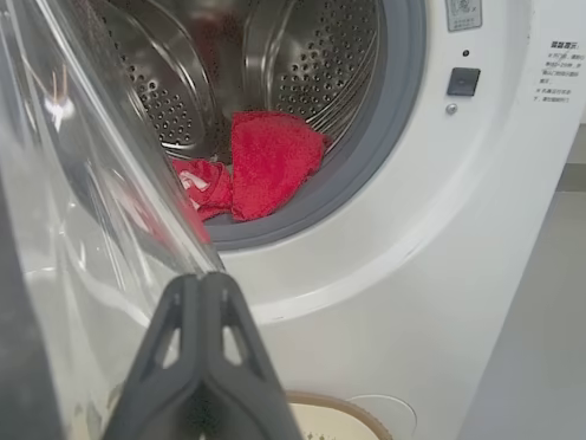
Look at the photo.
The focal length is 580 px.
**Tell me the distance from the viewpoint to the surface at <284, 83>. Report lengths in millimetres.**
831 millimetres

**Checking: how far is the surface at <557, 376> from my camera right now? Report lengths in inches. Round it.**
35 inches

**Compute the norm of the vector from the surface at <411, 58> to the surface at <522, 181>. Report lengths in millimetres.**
144 millimetres

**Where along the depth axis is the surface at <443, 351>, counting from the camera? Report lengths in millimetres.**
606 millimetres

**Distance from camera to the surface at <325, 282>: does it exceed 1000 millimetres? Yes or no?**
no

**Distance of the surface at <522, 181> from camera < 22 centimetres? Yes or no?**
no

